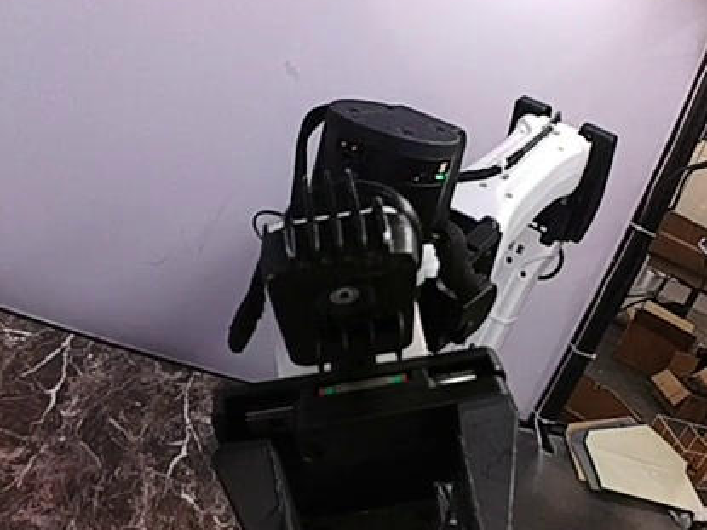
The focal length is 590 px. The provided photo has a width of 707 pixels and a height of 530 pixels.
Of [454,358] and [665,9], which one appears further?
[665,9]

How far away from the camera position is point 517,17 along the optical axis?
0.660 m

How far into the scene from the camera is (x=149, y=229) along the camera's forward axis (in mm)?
747

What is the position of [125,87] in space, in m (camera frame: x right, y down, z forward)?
(-0.288, -0.225, 0.681)

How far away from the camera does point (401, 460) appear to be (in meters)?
0.193

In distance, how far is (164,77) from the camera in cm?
68.0

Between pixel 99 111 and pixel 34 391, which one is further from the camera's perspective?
pixel 99 111

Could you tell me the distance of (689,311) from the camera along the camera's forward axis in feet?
11.682

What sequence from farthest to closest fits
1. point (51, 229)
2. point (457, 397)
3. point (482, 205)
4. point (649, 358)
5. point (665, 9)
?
point (649, 358) → point (51, 229) → point (665, 9) → point (482, 205) → point (457, 397)

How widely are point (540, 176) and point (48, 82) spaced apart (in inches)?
24.54

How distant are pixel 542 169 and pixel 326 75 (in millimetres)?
364

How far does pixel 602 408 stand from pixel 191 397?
85.73 inches

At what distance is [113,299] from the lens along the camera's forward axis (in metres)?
0.780

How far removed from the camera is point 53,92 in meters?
0.678

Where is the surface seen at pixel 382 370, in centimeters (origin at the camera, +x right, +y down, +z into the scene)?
(1.0, 3.6, 20.0)

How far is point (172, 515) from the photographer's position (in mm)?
505

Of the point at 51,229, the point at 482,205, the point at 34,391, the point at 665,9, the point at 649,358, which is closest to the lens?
the point at 482,205

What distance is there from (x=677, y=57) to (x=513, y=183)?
48.8 cm

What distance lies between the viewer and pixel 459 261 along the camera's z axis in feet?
1.003

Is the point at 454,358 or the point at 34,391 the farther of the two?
the point at 34,391

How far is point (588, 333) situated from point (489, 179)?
516mm

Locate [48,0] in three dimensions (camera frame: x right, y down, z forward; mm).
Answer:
(-394, -342, 635)

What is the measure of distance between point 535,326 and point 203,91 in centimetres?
55.5
